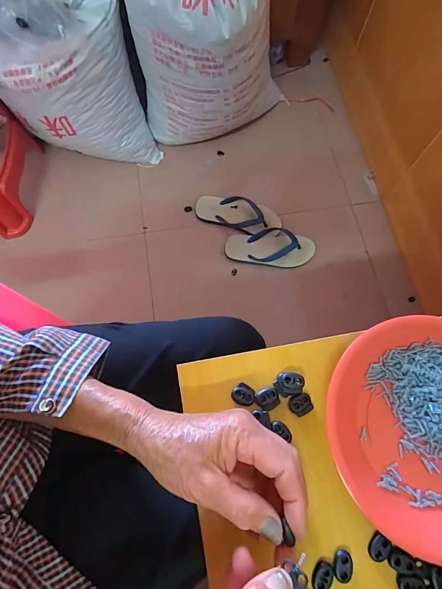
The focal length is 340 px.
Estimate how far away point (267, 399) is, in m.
0.314
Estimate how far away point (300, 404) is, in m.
0.311
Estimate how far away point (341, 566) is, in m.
0.273
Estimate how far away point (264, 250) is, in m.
0.886
